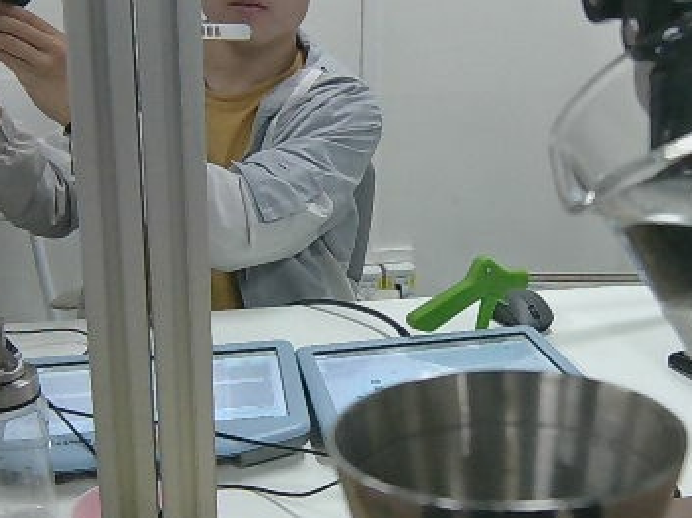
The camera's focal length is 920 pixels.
Now find how far the point at 190,300 is from the point at 474,69. (Unit: cm) Just the number.
Answer:
215.3
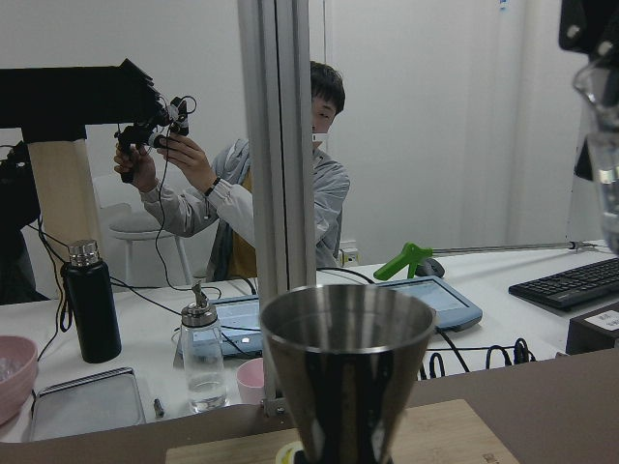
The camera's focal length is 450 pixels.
Now find how far the point at 141,165 is from the point at 513,91. (Unit: cm) Just the number.
Answer:
189.0
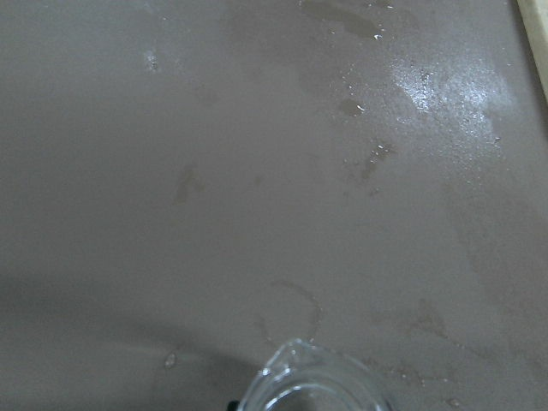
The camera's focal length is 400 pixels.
Now find how far the point at 519,295 is from the point at 371,134. (Unit: cm) Just the number.
Answer:
13.2
